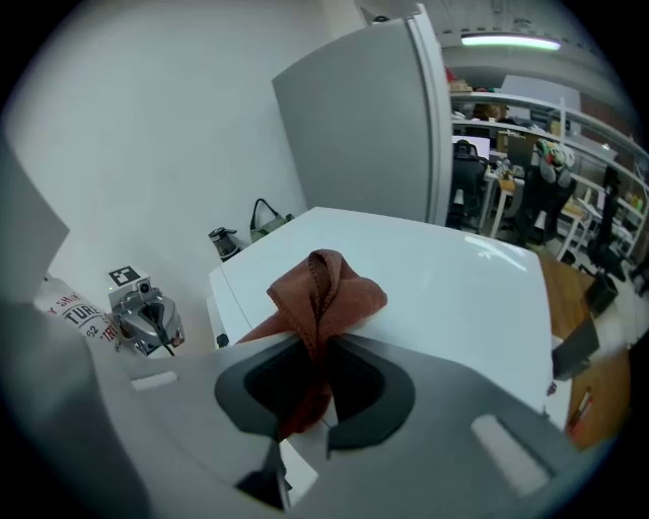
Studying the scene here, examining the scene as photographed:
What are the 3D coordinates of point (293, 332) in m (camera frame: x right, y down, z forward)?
(-0.019, 0.050, 0.092)

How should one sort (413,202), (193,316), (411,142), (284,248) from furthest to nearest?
1. (193,316)
2. (413,202)
3. (411,142)
4. (284,248)

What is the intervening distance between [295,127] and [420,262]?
2.033ft

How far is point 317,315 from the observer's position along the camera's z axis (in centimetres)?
10.2

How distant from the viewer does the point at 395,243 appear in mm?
201

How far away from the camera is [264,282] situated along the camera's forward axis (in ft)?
0.668

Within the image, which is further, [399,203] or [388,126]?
[399,203]

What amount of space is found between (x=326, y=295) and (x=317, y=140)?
22.25 inches

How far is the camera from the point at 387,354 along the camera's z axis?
0.223ft

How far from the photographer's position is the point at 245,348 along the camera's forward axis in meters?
0.073

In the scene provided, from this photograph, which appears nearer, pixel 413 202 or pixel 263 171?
pixel 413 202

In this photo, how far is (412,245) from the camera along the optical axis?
0.621 ft

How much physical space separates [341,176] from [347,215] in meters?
0.285

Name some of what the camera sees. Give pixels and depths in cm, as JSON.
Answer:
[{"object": "cloth", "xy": [325, 288], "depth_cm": 11.0}]

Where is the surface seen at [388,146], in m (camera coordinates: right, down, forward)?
(0.185, -0.312, 0.361)

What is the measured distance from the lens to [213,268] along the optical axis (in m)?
0.607

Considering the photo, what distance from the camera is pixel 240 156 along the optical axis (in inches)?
20.95

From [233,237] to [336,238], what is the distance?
57.3 cm
